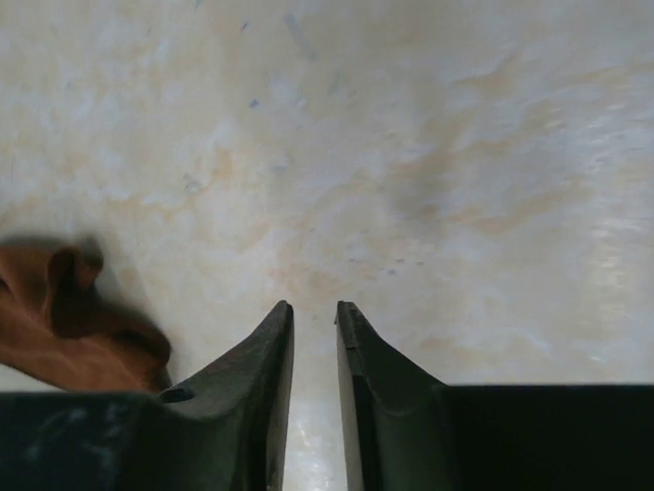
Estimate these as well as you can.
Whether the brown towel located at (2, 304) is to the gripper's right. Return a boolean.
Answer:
false
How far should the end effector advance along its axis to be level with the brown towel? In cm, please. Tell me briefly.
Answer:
That'd be 10.5 centimetres.
